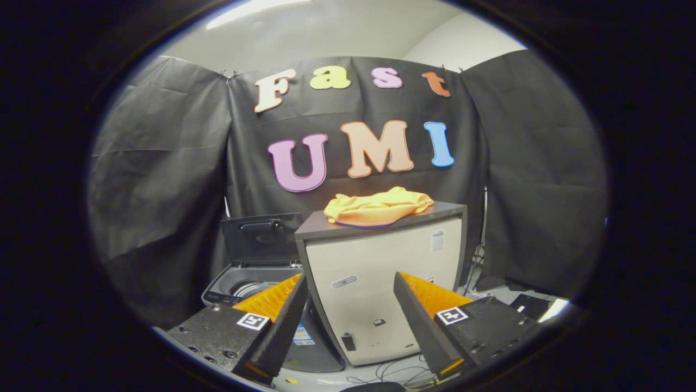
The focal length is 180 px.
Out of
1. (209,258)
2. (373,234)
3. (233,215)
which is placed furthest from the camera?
(233,215)

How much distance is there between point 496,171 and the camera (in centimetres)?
78.9

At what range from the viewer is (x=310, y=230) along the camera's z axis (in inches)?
12.18

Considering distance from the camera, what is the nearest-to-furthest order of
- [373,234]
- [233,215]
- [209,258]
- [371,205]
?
[373,234] → [371,205] → [209,258] → [233,215]

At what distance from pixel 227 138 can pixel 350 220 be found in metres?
0.820

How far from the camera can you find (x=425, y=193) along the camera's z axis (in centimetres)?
82.8

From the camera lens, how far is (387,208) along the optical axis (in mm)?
303

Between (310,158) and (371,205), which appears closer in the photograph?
(371,205)

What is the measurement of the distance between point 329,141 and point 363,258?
0.627 m

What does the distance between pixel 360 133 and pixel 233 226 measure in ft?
2.255

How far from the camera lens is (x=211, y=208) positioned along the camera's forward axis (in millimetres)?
603

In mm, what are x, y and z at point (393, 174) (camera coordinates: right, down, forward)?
(189, -153, 802)

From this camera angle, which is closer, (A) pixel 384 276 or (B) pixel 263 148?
(A) pixel 384 276

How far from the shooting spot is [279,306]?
0.289 ft

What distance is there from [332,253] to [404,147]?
67.9cm

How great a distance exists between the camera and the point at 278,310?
0.269 ft

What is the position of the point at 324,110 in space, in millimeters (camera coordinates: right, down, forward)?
(-137, -504, 730)

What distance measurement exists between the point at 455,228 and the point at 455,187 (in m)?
0.615

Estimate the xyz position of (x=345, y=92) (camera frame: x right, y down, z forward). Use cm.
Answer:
(-4.1, -63.8, 73.1)

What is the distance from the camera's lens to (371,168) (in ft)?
2.568

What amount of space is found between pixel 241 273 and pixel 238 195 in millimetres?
404

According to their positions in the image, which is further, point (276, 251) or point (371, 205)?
point (276, 251)

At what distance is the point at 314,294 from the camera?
31.8 cm
